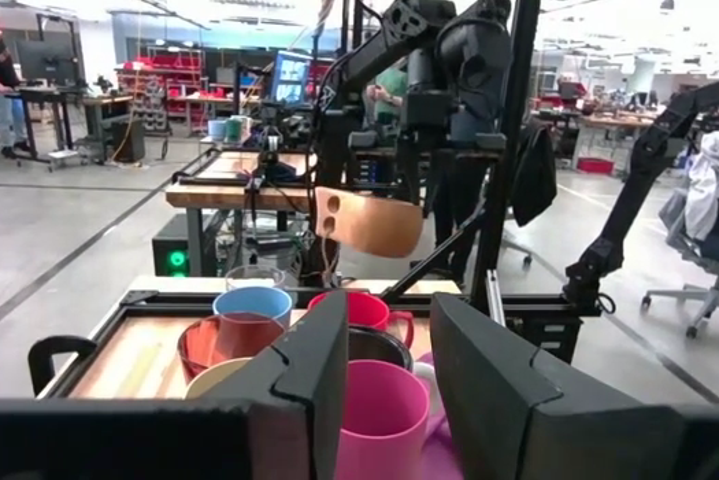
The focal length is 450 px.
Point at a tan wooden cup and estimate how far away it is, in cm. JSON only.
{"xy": [374, 222], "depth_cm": 51.3}
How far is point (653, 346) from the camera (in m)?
2.493
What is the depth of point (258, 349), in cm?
39.7
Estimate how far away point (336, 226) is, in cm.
56.4
